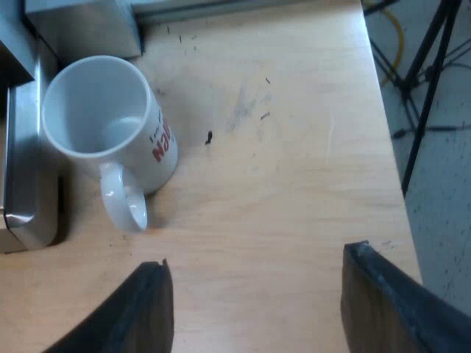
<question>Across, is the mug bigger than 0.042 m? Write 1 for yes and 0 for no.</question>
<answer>1</answer>
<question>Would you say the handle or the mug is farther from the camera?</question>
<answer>Of the two, the handle and the mug, the farther is the mug.</answer>
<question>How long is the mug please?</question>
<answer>At its longest, the mug measures roughly 0.121 m.</answer>
